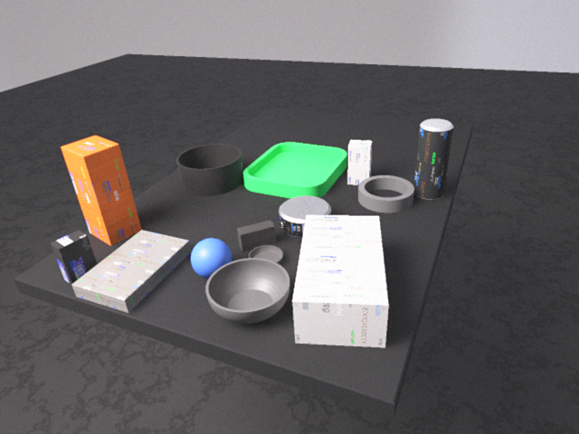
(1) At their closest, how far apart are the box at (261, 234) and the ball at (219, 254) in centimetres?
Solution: 3.5
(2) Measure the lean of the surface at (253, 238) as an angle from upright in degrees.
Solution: 0
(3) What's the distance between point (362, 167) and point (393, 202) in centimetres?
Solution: 11.4
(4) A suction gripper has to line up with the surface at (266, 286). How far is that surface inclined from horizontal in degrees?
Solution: 39
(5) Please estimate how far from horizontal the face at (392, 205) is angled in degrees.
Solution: 90
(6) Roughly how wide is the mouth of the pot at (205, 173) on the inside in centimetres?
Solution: 11.9
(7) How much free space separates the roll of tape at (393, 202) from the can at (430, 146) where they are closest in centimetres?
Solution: 0.6
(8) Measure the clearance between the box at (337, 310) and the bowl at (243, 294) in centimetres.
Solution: 1.2
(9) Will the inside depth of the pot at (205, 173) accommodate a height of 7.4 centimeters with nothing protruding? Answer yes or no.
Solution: No.
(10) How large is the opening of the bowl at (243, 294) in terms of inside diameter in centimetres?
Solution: 9.9
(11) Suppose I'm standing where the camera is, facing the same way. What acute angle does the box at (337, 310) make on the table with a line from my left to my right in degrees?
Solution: 83
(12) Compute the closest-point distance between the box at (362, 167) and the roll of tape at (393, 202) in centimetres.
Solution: 1.0
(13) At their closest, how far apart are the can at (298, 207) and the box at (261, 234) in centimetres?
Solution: 2.0
